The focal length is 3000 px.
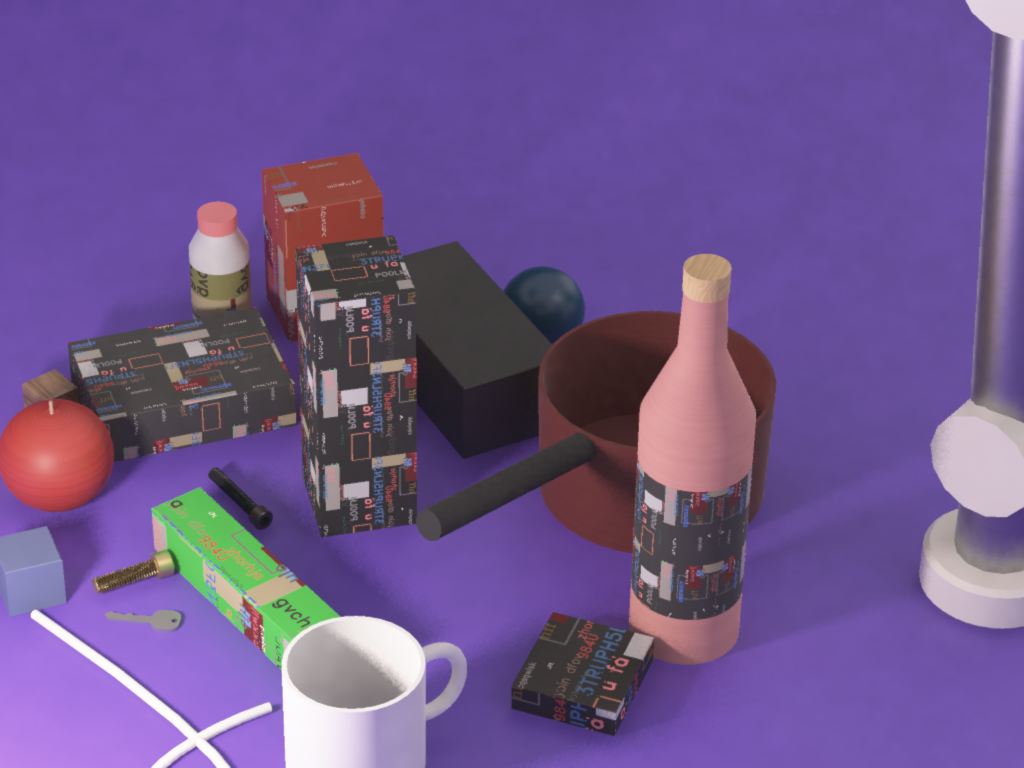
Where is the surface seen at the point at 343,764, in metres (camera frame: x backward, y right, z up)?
(-1.901, -0.107, -0.241)

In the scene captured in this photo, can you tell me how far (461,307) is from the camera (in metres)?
2.265

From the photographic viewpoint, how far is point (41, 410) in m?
2.137

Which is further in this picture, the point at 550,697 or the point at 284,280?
the point at 284,280

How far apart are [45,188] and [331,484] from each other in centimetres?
52.5

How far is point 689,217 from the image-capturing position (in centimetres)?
248.9

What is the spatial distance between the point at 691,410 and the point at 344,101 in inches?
31.23

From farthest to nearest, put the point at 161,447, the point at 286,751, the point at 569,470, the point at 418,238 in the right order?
the point at 418,238
the point at 161,447
the point at 569,470
the point at 286,751

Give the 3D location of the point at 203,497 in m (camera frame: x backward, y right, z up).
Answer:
(-2.121, -0.218, -0.080)

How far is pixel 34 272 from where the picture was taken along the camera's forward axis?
2409mm

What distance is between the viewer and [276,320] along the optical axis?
7.746 feet

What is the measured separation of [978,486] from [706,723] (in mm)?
243

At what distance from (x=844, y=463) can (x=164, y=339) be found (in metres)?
0.519

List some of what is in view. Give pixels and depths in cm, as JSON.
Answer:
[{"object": "box", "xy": [582, 673], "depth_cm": 200.2}]

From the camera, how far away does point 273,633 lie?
202.0cm

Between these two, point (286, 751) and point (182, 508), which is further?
point (182, 508)

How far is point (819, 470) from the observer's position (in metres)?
2.218

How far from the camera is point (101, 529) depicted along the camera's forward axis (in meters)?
2.150
